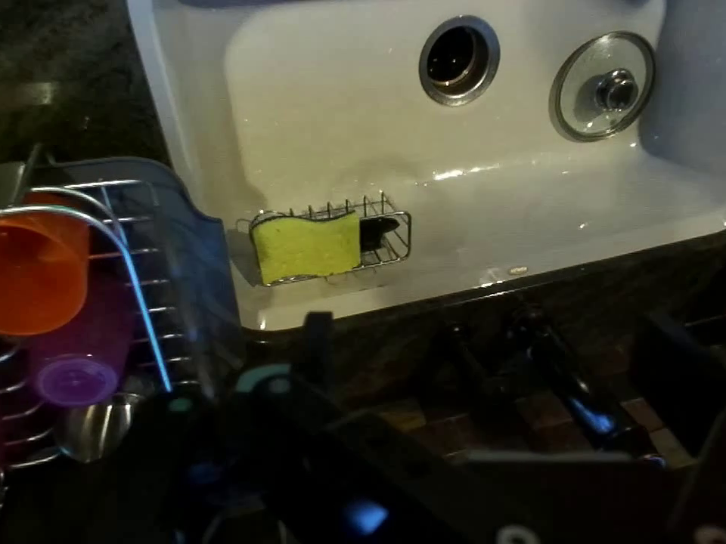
The purple cup seen at [77, 374] is how far from the camera?
A) 21.2 cm B) 11.7 cm C) 38.5 cm D) 6.5 cm
C
The orange cup seen at [12, 279] is how far from the camera?
A) 25.2 cm B) 37.7 cm
B
The spot at pixel [385, 45] is how far from the camera?
A) 32.5 cm B) 67.2 cm C) 15.7 cm
B
The spot at pixel [95, 422] is how far from the camera?
A) 145.5 cm B) 47.6 cm C) 83.2 cm
B
The spot at pixel [127, 131] is how far from the camera?
A) 43.6 cm B) 73.2 cm
A
The spot at pixel [207, 324] is how far from the camera?
A) 29.6 cm B) 52.1 cm C) 9.5 cm D) 16.8 cm
B
If I'm looking through this camera, how far away is the spot at pixel [185, 33]?
A) 27.0 cm B) 82.1 cm C) 56.7 cm D) 39.1 cm
C
